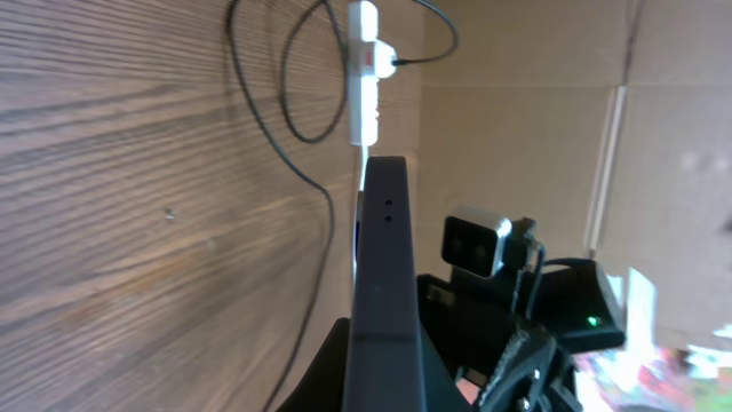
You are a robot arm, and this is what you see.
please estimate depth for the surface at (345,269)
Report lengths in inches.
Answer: 24.2 inches.
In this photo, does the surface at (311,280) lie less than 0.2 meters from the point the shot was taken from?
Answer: No.
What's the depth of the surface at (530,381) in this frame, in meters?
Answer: 0.234 meters.
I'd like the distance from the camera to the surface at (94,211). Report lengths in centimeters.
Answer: 23.6 centimeters.
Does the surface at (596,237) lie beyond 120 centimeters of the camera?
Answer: No.
